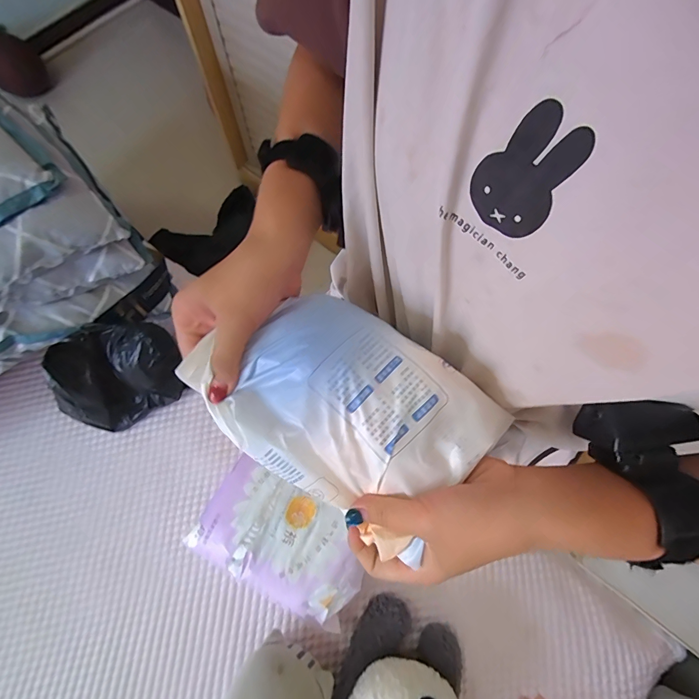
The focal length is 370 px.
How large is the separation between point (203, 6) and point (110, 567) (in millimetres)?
1359

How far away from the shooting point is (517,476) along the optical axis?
229mm

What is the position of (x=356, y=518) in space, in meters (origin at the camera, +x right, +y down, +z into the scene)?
(0.005, 0.114, 0.251)

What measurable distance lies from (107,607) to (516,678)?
797mm

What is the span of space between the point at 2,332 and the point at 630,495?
90.5cm

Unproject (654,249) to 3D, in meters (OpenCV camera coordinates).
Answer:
(0.118, -0.039, 0.144)

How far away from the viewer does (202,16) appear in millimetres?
996

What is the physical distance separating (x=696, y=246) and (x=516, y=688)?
89.6 cm

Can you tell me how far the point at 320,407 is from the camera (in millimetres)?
235

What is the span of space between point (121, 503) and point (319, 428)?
2.563ft

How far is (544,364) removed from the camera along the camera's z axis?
21.3cm

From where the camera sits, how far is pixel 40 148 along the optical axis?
698 millimetres

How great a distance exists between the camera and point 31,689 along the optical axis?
688mm

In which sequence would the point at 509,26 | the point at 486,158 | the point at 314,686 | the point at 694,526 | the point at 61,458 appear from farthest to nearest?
1. the point at 61,458
2. the point at 314,686
3. the point at 694,526
4. the point at 486,158
5. the point at 509,26

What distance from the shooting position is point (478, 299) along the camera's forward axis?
9.12 inches

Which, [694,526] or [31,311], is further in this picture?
[31,311]

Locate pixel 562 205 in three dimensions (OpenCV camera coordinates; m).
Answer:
(0.092, -0.062, 0.162)

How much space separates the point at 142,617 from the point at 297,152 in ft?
2.907

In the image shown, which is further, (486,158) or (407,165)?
(407,165)

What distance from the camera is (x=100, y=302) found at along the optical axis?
0.744m

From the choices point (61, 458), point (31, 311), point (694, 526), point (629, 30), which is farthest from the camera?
point (61, 458)

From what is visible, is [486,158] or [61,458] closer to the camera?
[486,158]

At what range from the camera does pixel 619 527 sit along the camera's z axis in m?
0.205
